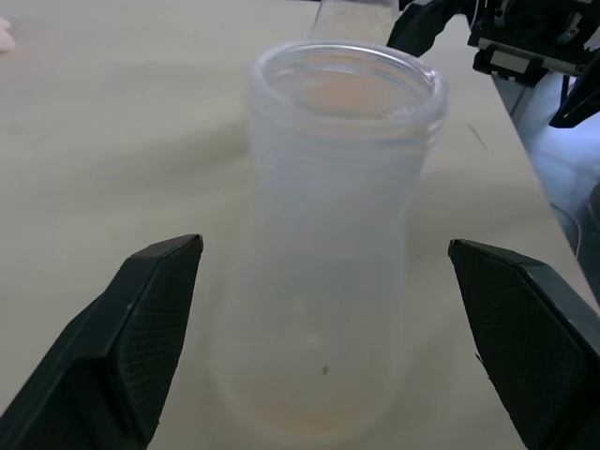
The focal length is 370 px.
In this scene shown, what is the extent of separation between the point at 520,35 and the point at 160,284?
0.776ft

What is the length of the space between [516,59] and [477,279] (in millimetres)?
188

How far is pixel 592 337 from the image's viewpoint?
0.192 feet

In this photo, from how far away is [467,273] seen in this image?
0.09 metres

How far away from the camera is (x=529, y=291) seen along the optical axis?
68mm

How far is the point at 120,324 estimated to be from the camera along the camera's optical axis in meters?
0.06

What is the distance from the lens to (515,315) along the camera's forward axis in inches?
2.87

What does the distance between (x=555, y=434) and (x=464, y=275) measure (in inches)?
1.61

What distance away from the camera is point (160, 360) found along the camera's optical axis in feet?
0.23

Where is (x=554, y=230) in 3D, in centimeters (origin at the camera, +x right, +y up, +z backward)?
(16.3, -0.3, -23.4)

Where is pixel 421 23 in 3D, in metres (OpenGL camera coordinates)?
(0.071, 0.118, -0.213)

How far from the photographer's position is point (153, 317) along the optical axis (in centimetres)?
6.8

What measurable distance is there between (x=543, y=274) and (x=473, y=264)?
0.02 m

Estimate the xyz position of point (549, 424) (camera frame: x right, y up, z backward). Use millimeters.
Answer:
(43, -34, -62)

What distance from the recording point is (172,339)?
7.7cm

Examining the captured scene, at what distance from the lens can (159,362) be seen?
71mm

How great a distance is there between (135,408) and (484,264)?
0.08 m

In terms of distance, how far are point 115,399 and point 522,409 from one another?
73 mm
